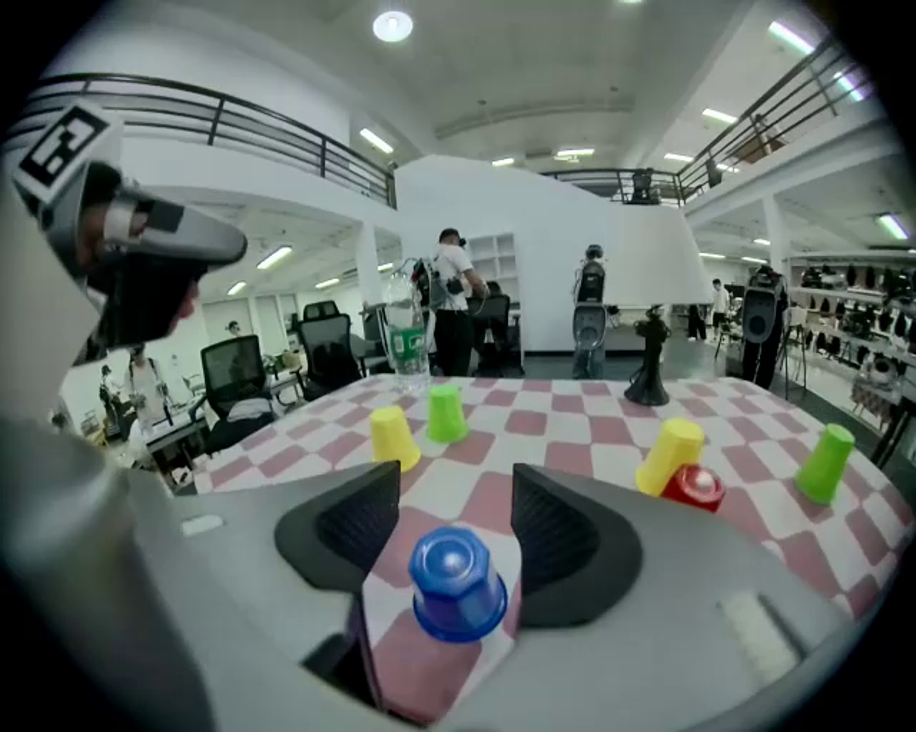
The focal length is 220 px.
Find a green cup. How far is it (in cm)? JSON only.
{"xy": [447, 415], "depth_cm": 31.8}
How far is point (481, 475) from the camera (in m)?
0.252
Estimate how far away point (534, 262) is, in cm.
264.8
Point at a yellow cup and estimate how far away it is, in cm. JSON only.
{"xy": [392, 441], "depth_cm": 26.4}
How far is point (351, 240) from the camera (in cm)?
320.9
